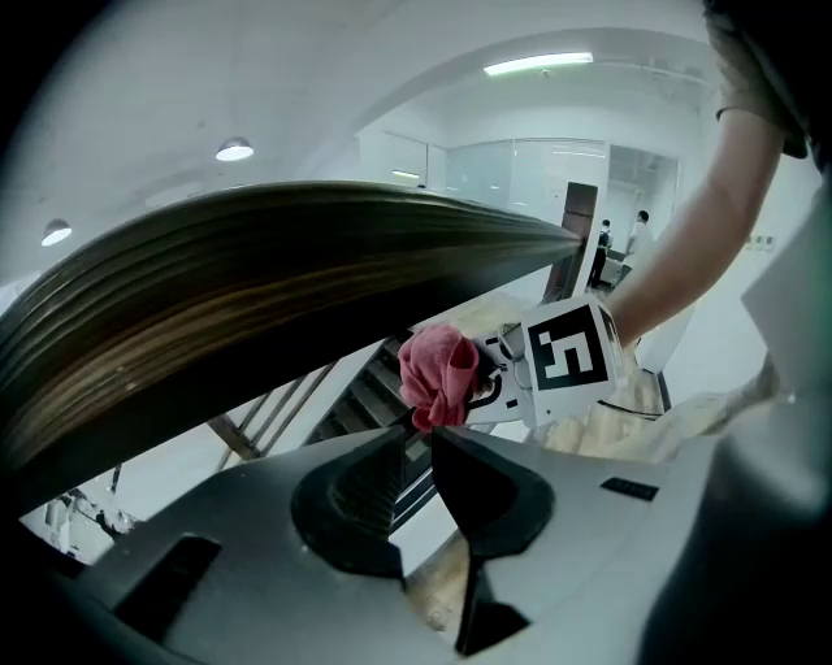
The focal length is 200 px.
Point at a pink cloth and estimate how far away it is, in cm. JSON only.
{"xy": [440, 359], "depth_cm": 20.4}
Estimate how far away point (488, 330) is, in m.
2.10
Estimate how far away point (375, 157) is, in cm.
216.1
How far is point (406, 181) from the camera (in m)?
2.79
